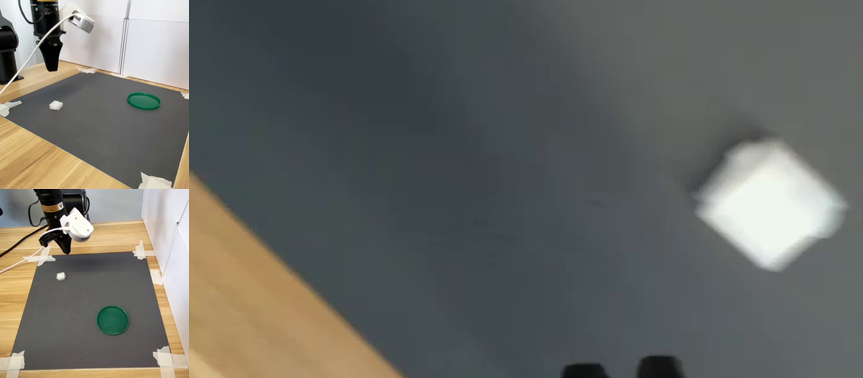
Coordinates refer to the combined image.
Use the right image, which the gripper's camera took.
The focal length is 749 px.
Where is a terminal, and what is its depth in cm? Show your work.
Location: (771, 204)
Endpoints: (730, 244), (806, 162)
Size in pixels = √((806 - 730)² + (244 - 162)²) = 112 px
Physical size ≈ 2.7 cm
Distance = focal length · physical size / size in pixels = 749 · 2.7 / 112 = 18.1 cm
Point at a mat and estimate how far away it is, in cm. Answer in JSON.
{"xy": [498, 103], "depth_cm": 17.3}
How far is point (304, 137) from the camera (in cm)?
17.6
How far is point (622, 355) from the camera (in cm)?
20.5
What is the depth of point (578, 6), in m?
0.165
